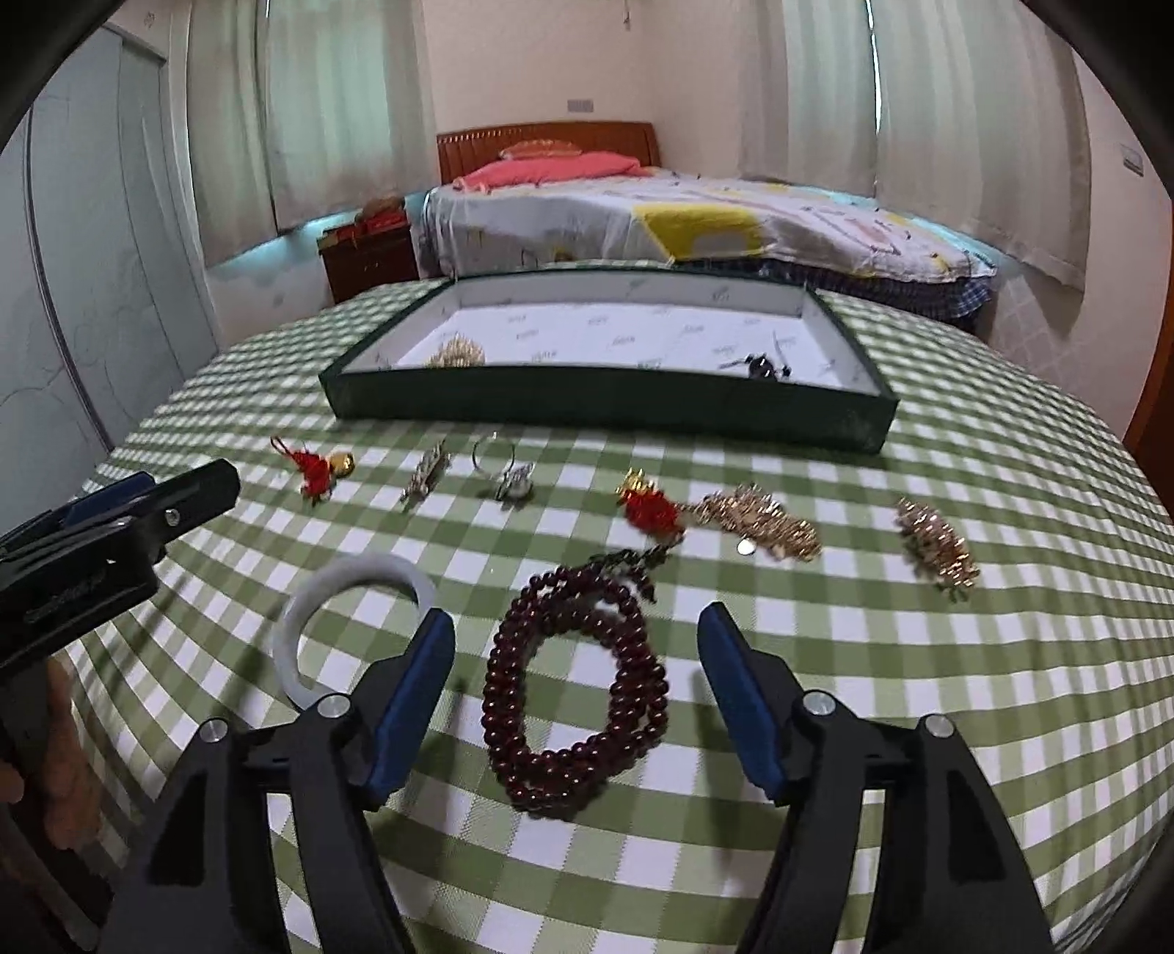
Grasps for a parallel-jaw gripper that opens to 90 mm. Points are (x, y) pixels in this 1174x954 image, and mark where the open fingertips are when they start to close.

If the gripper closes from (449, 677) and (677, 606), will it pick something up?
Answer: Yes

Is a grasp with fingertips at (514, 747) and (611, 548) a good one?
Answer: No

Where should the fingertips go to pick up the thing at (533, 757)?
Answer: [[456, 678], [693, 654]]

